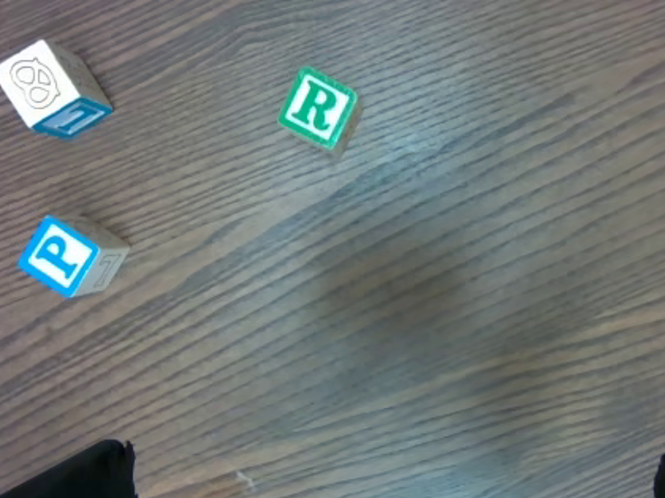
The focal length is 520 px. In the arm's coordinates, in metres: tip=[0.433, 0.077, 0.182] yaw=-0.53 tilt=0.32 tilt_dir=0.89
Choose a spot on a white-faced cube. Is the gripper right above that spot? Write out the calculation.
White-faced cube: at (46, 81)
Spot straight below the gripper: (394, 307)
Gap right in the picture ~ -0.160 m
Gap up in the picture ~ 0.109 m
Picture right, in the arm's axes = (cos(yaw), sin(yaw)) = (cos(-0.53), sin(-0.53)) = (0.863, -0.506)
Picture up, in the arm's axes = (-sin(yaw), cos(yaw)) = (0.506, 0.863)
Move = gap right * picture right + gap up * picture up = -0.160 * (0.863, -0.506) + 0.109 * (0.506, 0.863) = (-0.083, 0.175) m
Target = tip + move = (0.433, 0.077) + (-0.083, 0.175) = (0.350, 0.252) m
Length of the move = sqrt((-0.083)**2 + 0.175**2) = 0.194 m
Lined up (within 0.02 m)? 0.194 >= 0.02, so no
